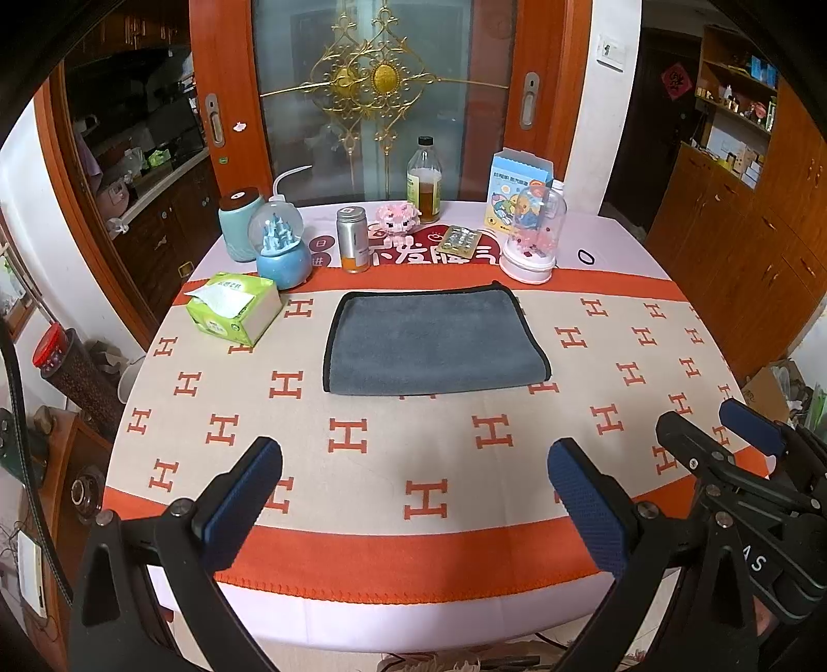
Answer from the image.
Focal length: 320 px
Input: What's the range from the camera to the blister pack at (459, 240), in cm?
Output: 63cm.
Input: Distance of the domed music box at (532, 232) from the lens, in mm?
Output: 491mm.
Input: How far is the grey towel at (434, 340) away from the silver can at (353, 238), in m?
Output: 0.23m.
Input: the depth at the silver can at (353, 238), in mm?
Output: 506mm.
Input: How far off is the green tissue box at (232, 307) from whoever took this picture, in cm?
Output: 41cm.
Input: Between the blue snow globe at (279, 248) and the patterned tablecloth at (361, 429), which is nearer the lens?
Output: The patterned tablecloth.
